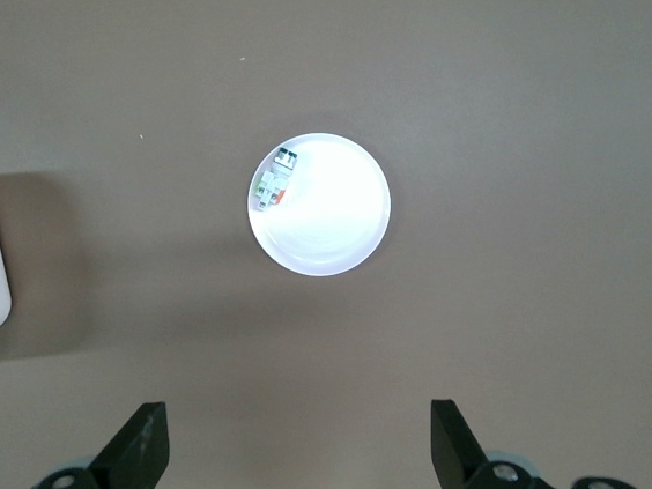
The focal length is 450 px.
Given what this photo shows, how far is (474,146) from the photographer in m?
0.576

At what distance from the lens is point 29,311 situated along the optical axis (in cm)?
62.7

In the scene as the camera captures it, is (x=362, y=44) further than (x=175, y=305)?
No

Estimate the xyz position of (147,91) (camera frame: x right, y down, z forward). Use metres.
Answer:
(-0.232, -0.198, 0.581)

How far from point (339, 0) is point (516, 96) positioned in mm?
254

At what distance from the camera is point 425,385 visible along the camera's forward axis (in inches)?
24.53

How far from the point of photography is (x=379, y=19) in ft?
1.835

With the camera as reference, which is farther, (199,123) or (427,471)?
(427,471)

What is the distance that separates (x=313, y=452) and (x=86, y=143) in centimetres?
53.1

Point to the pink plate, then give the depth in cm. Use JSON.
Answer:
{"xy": [338, 232], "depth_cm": 59.6}

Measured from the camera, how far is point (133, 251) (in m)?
0.611

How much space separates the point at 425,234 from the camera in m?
0.594

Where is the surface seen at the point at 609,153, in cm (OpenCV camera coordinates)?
(36.7, -11.8, 57.2)

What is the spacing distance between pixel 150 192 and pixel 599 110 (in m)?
0.593

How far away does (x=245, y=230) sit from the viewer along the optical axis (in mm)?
602

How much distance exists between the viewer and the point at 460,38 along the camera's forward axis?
1.834ft

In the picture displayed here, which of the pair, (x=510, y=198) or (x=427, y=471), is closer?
(x=510, y=198)

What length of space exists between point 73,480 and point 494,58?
60.5cm
